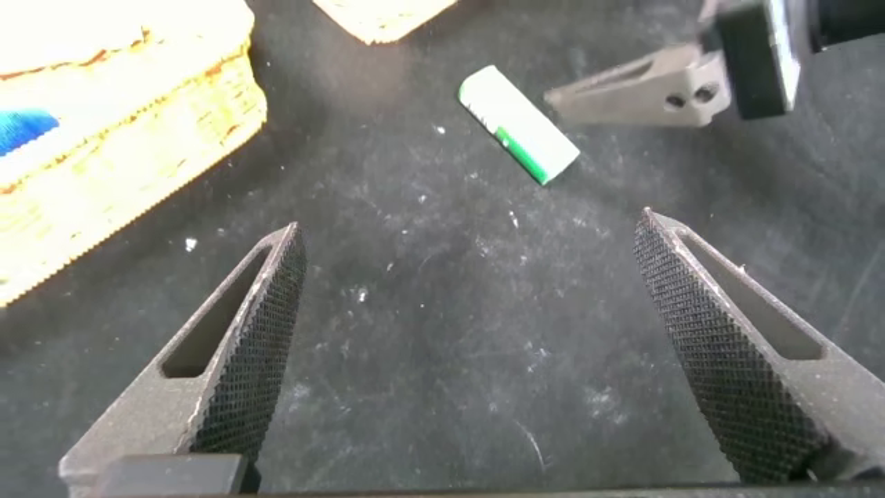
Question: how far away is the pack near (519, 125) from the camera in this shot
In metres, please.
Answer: Depth: 0.28 metres.

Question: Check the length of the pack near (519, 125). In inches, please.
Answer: 3 inches, roughly.

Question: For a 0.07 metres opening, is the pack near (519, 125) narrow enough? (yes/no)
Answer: yes

